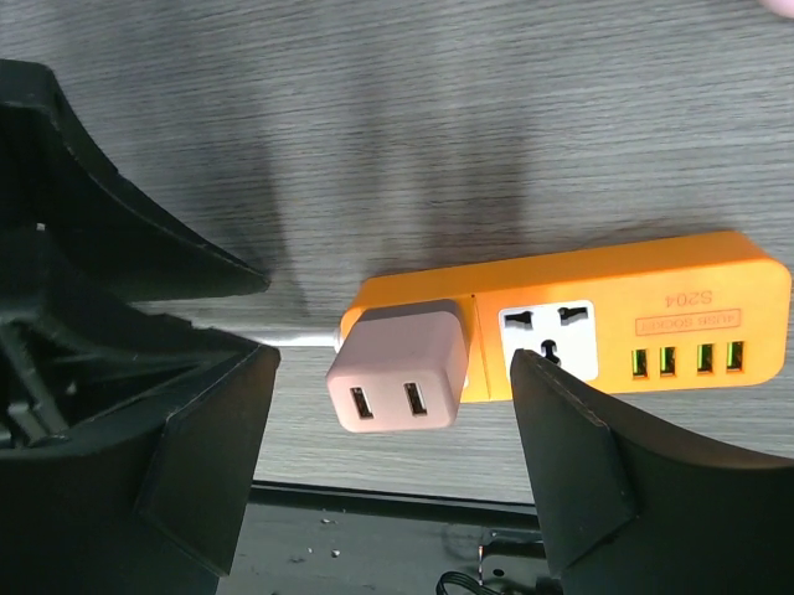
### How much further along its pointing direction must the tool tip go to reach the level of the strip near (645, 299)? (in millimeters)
25 mm

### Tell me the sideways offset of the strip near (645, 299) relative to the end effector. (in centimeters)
8.8 cm to the right

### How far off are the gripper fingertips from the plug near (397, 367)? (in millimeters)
5 mm

